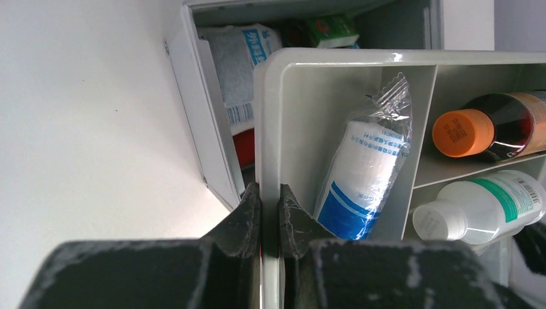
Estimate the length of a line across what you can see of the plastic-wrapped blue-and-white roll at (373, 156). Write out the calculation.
Physical size ≈ 3.3 cm
Edges: (341, 141), (398, 169)
Size in the image = sqrt((398 - 341)^2 + (169 - 141)^2) = 64 px
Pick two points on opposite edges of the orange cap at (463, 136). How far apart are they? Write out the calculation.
Physical size ≈ 2.7 cm
Edges: (459, 110), (467, 155)
Size in the image = sqrt((467 - 459)^2 + (155 - 110)^2) = 46 px
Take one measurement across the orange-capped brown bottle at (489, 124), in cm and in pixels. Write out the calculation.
Physical size ≈ 4.2 cm
Edges: (487, 94), (492, 160)
Size in the image = sqrt((492 - 487)^2 + (160 - 94)^2) = 66 px
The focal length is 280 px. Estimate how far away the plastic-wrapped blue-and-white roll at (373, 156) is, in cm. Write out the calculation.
Depth = focal length * physical size / size in the image = 280 * 3.3 / 64 = 14.4 cm
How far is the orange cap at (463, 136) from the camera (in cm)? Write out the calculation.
Depth = focal length * physical size / size in the image = 280 * 2.7 / 46 = 16.4 cm
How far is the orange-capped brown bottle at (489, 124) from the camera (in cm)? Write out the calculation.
Depth = focal length * physical size / size in the image = 280 * 4.2 / 66 = 17.8 cm
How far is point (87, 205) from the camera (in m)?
0.263
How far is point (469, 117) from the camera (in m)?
0.161
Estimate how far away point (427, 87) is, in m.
0.140
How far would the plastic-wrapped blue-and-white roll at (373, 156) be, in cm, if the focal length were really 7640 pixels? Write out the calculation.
Depth = focal length * physical size / size in the image = 7640 * 3.3 / 64 = 393.9 cm
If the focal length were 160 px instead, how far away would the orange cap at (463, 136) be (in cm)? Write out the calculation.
Depth = focal length * physical size / size in the image = 160 * 2.7 / 46 = 9.4 cm
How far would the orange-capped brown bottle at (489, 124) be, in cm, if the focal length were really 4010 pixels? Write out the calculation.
Depth = focal length * physical size / size in the image = 4010 * 4.2 / 66 = 255.2 cm
